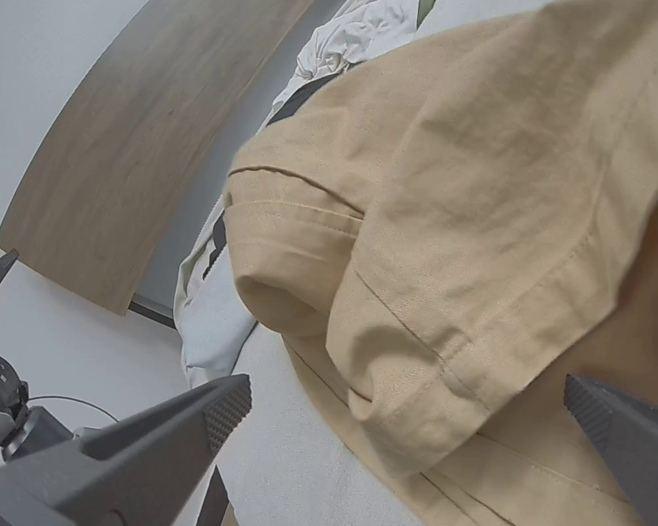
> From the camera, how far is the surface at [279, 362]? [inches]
11.1
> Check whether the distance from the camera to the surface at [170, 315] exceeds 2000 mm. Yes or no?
no
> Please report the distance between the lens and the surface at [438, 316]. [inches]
3.7
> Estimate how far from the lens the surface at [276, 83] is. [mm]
950
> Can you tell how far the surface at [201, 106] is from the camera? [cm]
84.3
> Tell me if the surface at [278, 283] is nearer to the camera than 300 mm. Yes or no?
yes
